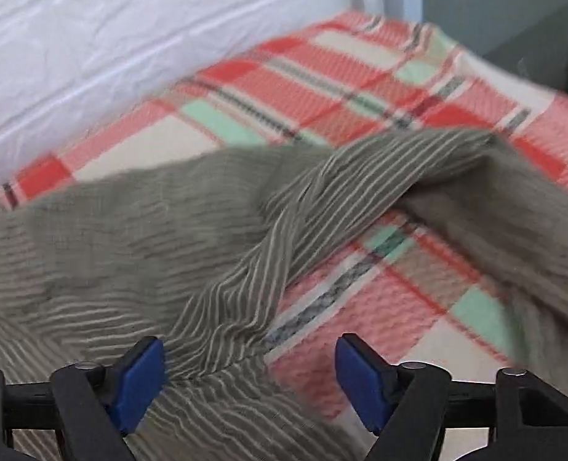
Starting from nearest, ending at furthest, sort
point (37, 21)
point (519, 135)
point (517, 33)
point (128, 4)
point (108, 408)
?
1. point (108, 408)
2. point (519, 135)
3. point (37, 21)
4. point (128, 4)
5. point (517, 33)

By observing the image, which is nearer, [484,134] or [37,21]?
[484,134]

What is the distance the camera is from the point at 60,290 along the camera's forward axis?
168mm

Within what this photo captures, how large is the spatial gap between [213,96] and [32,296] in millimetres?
186

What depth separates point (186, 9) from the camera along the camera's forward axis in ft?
1.140

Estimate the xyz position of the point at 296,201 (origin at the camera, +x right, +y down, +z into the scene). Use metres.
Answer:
(0.005, -0.011, 0.181)

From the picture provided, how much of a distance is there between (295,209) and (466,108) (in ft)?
0.485

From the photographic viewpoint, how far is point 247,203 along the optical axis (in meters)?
0.188

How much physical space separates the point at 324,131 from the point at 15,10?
0.233 m

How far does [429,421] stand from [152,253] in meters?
0.132

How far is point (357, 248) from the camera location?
0.668 ft

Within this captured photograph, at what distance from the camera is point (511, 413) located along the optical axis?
0.236 ft

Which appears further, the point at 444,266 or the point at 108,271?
the point at 444,266

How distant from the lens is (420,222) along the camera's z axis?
0.682ft

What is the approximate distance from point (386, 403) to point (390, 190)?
0.358 feet

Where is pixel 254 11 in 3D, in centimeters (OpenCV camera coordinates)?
(-2.5, -20.4, 39.2)

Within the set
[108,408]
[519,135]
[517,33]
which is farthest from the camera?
[517,33]

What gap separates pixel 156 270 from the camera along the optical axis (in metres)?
0.172

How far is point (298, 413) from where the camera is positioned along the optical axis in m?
0.138

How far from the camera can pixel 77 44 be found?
0.302 m

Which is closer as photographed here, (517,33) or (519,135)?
(519,135)

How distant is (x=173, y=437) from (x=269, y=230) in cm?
8.6

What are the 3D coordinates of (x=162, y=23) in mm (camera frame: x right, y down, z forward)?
(-98, -172, 340)
